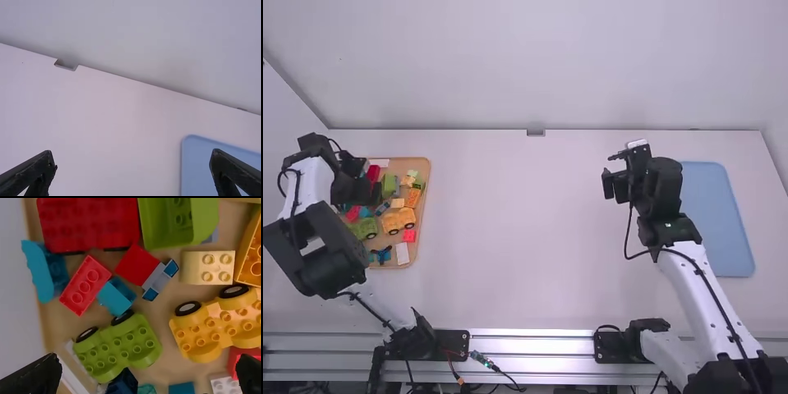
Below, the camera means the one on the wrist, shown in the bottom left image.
Is the red brick seen at (85,285) within a radius of 30 cm around the gripper fingertips? (Y/N)
Y
Is the pale yellow block seen at (207,268) within a radius of 6.5 cm around the gripper fingertips? (Y/N)
N
